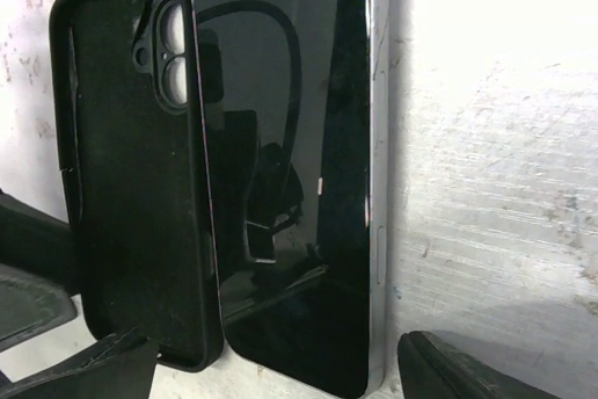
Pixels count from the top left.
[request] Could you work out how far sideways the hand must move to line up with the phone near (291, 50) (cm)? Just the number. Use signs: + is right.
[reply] 0.5
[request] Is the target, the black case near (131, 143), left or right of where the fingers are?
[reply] left
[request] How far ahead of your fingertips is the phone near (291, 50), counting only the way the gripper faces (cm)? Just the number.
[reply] 6.4
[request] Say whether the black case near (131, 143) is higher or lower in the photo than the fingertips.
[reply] higher
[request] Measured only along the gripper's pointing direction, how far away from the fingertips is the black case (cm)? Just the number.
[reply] 9.7
